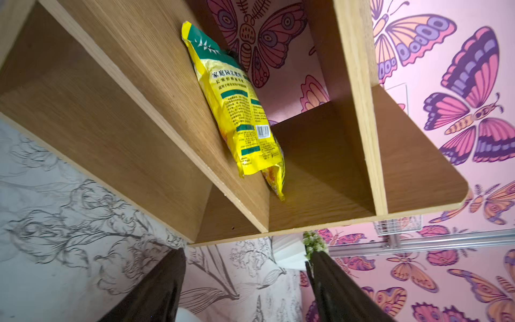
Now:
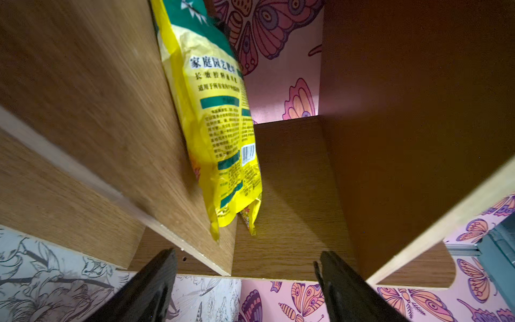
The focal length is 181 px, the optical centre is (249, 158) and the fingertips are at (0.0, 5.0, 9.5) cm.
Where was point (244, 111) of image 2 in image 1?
[253, 101]
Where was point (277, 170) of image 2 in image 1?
[298, 151]
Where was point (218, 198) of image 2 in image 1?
[239, 148]
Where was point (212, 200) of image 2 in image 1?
[235, 150]
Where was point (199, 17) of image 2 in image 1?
[214, 51]
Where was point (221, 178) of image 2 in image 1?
[239, 136]
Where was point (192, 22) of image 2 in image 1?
[211, 54]
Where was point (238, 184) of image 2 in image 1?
[255, 146]
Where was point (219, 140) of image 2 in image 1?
[234, 114]
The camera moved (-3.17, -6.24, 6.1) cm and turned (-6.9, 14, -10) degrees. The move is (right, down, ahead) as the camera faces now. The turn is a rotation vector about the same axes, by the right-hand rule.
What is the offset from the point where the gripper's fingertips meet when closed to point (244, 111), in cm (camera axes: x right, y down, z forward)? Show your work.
In image 1: (253, 101)
Lens distortion: small, but non-square pixels can throw off triangulation
Depth by eye ≈ 16.3 cm
Right of the camera ≈ -0.5 cm
Down from the camera ≈ -4.0 cm
From the fingertips = (right, down, depth) − fingertips = (-0.5, -4.0, 16.3) − (0.0, 5.0, 9.5) = (-0.5, -9.0, 6.8) cm
Between the fingers? no
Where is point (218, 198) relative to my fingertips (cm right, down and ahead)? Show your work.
In image 1: (239, 148)
Lens distortion: small
With the camera's turn undone = (239, 148) rotated by (6.9, -14, 10) degrees = (197, 119)
Disparity in y = 119 − 198 = -79 px
Pixels from centre = 119 − 158 = -39 px
Depth = (focal length × move down − pixels from centre × move ahead) ÷ disparity = (181 × (-6.24) − (-39) × 6.1) ÷ (-79) = (-1129.44 − (-237.9)) ÷ (-79) = -891.54 ÷ (-79) = 11.3 cm
Right of the camera ≈ -1.9 cm
Down from the camera ≈ 2.3 cm
From the fingertips = (right, down, depth) − fingertips = (-1.9, 2.3, 11.3) − (0.0, 5.0, 9.5) = (-1.9, -2.7, 1.8) cm
Between the fingers? no
